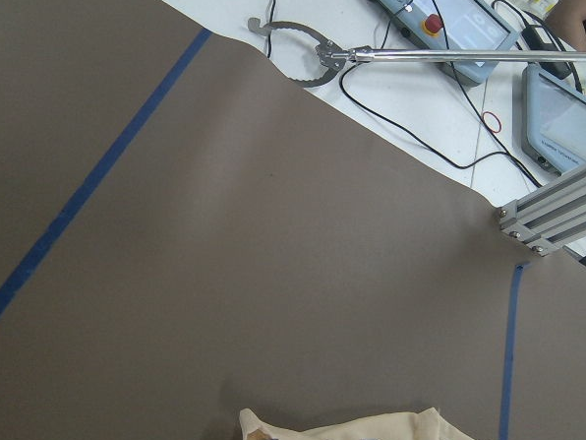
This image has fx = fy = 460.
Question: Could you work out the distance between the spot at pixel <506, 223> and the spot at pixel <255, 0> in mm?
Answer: 454

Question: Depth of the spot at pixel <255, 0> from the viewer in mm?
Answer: 652

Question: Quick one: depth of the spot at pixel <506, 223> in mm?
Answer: 493

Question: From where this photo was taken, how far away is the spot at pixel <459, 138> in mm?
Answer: 721

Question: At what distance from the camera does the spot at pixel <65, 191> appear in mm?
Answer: 329

